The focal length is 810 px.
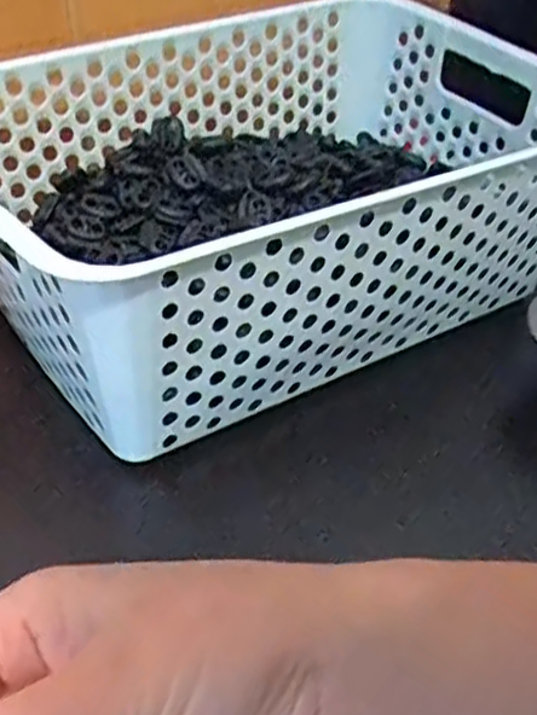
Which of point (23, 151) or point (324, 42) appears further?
point (324, 42)

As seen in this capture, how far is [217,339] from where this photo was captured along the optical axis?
0.34 meters

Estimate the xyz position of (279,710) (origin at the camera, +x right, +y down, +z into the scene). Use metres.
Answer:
(0.003, 0.085, 0.190)

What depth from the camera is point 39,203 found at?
478mm

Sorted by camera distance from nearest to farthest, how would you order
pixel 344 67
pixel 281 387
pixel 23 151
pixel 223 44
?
pixel 281 387 < pixel 23 151 < pixel 223 44 < pixel 344 67

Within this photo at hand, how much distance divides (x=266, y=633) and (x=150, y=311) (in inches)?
5.93

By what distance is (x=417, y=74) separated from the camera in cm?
54.7

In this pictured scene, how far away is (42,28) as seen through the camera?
1.628 ft

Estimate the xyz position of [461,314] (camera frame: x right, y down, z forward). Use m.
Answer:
(0.104, -0.023, 0.441)

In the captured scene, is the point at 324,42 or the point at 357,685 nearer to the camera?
the point at 357,685

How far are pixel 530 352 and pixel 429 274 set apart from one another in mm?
62

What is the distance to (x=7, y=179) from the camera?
46.6 centimetres

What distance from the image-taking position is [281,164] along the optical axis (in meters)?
0.47

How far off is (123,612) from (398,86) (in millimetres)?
458

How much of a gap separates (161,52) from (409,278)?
0.723ft

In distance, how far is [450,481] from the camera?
0.45 metres

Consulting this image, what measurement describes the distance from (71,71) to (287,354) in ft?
0.72

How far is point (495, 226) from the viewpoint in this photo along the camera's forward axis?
40.0 cm

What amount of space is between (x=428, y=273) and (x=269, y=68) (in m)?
0.22

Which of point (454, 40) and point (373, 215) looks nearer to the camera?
point (373, 215)

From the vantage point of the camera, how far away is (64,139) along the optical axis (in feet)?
1.56

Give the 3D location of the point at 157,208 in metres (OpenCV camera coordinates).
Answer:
(-0.058, -0.078, 0.436)

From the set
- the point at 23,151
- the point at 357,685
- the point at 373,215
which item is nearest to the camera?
the point at 357,685
